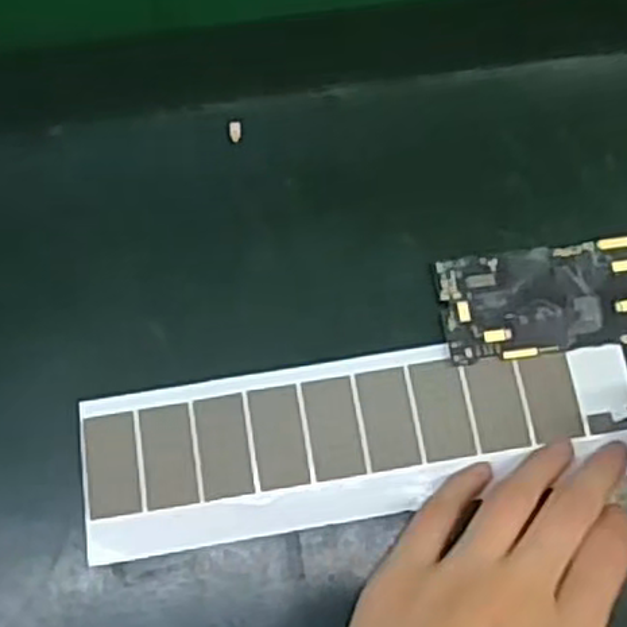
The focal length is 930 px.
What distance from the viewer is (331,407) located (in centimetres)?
37.2

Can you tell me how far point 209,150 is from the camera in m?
0.40

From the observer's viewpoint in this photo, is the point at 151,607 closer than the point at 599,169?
Yes

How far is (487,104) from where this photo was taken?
16.20 inches

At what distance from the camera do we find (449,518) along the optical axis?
0.32 m

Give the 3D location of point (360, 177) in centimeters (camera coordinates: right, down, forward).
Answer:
(2.1, -5.9, 40.3)

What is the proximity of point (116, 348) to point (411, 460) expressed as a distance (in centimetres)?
12.7

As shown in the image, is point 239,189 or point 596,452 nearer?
point 596,452

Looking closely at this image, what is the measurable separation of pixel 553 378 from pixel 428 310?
5.7cm

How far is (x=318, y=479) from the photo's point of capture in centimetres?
36.3

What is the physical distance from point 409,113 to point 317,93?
4.2 centimetres

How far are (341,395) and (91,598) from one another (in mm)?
122

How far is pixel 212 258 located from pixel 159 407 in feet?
0.22

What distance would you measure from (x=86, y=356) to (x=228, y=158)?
4.09 inches

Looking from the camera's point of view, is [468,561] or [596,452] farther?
[596,452]

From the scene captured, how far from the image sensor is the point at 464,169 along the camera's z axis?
404 mm

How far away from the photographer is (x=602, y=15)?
1.376 feet

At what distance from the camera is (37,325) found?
1.251 ft

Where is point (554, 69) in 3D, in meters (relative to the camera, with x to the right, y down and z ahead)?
(0.108, -0.109, 0.411)

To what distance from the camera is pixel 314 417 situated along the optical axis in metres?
0.37

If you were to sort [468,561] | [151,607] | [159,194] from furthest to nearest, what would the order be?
1. [159,194]
2. [151,607]
3. [468,561]

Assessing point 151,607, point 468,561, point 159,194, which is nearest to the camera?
point 468,561

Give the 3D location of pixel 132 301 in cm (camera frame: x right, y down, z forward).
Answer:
(-7.5, -0.5, 38.5)
